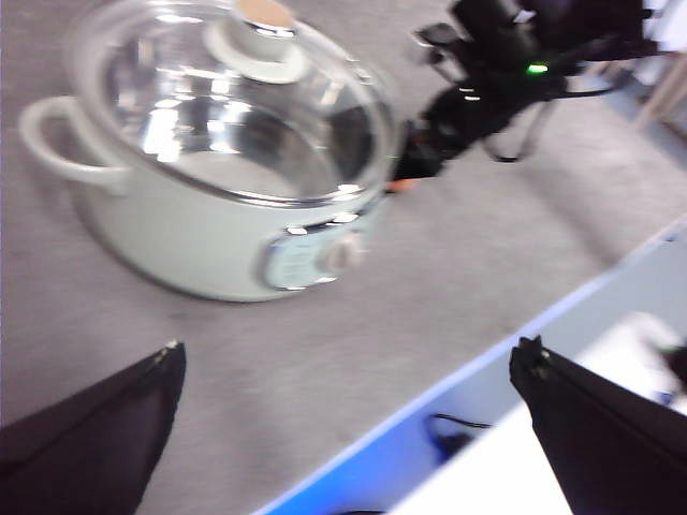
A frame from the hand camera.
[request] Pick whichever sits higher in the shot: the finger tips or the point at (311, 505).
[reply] the finger tips
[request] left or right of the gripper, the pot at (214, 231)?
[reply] left
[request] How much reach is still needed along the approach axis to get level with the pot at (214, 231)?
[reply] approx. 186mm
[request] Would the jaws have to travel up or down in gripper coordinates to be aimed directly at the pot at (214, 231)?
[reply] down
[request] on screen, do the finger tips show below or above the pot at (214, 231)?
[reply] below
